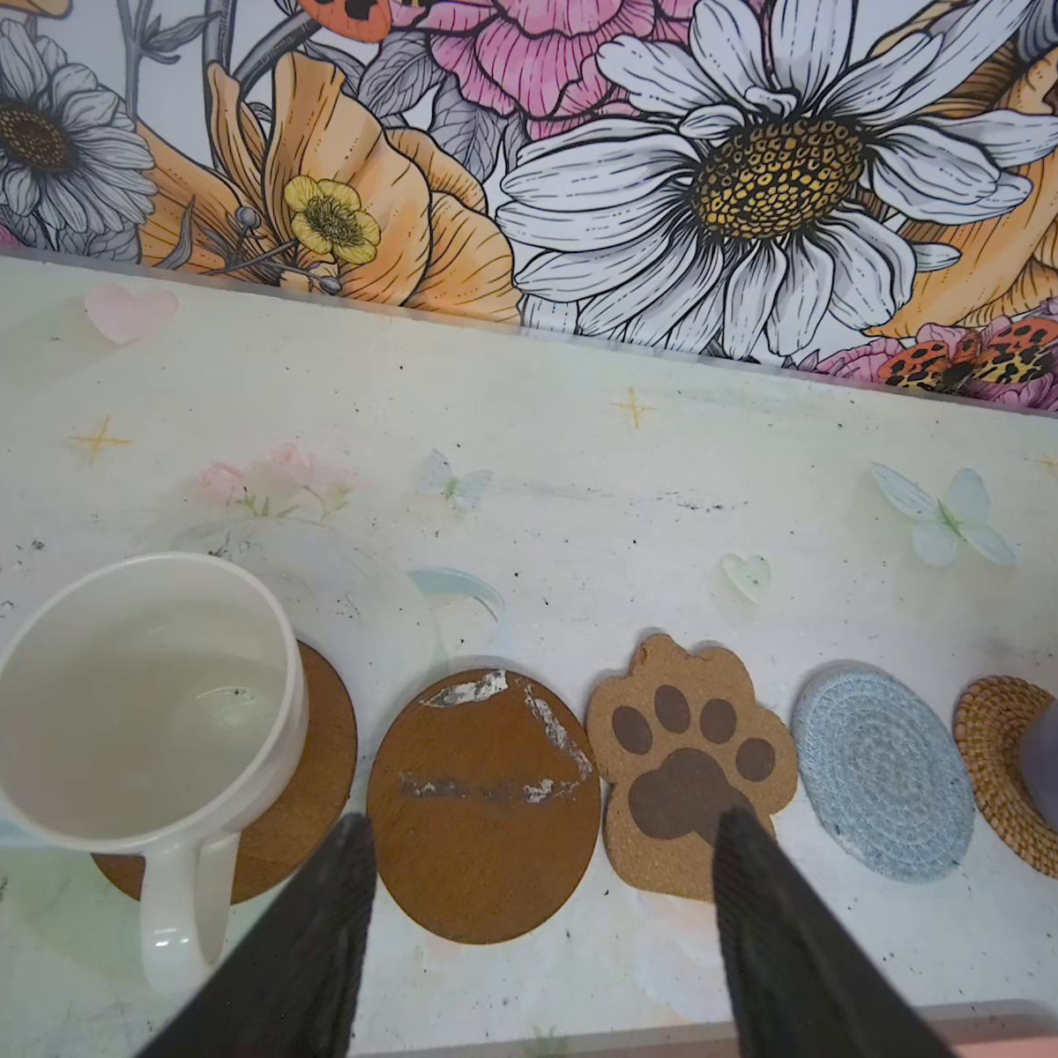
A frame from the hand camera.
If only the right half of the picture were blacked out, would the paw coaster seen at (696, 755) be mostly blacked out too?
yes
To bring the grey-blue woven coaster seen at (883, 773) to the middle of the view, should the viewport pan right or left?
right
